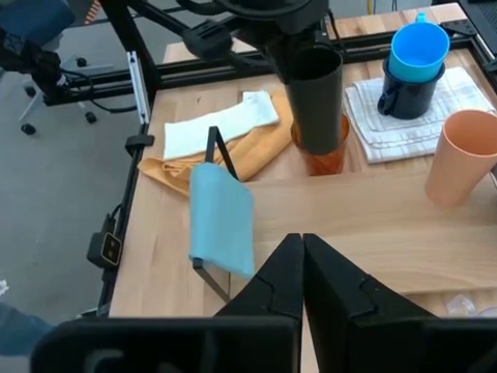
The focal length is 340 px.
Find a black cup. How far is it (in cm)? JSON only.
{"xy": [314, 85], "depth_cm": 39.2}
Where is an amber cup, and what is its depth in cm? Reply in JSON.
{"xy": [327, 163], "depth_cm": 54.3}
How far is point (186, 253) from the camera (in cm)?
55.5
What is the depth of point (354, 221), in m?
0.505
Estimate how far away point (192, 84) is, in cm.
79.9
